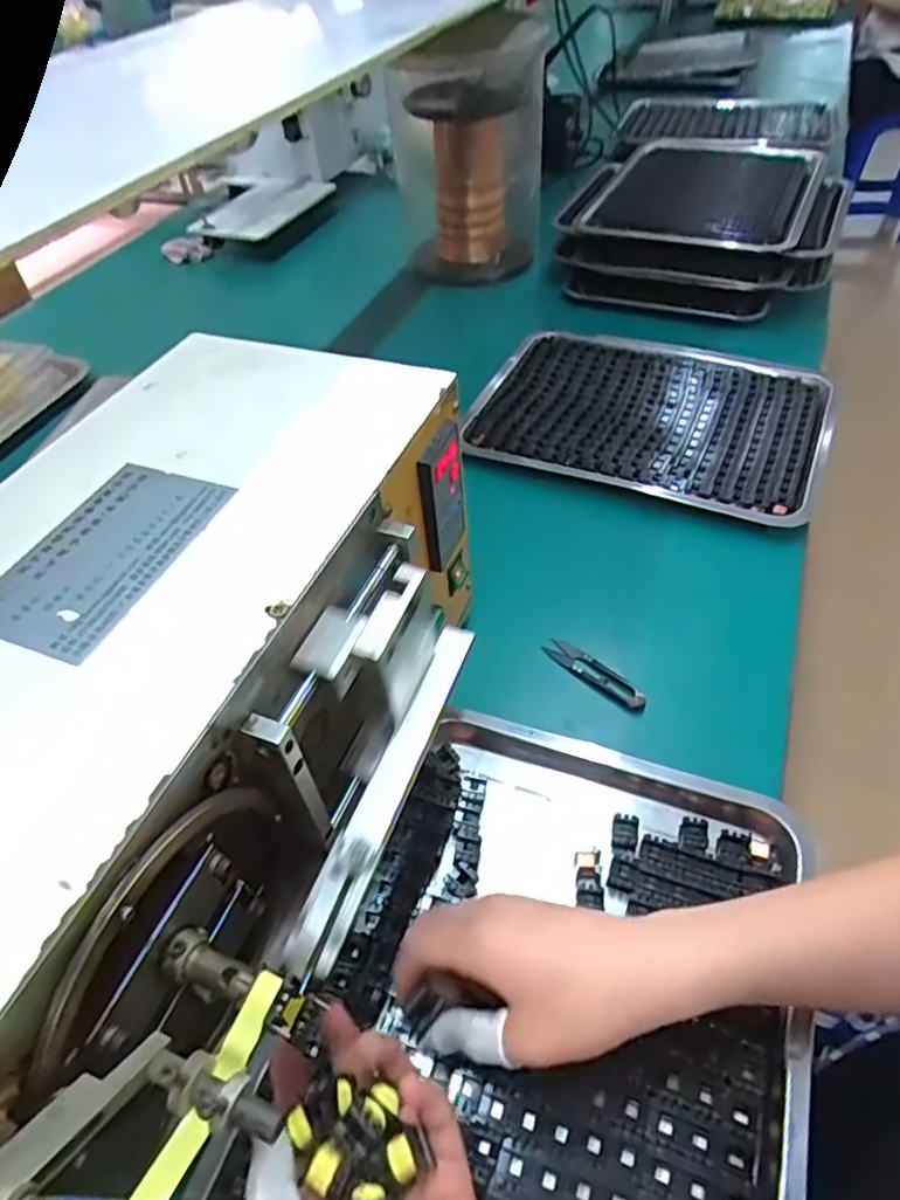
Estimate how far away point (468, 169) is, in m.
1.00
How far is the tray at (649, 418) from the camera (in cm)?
79.6
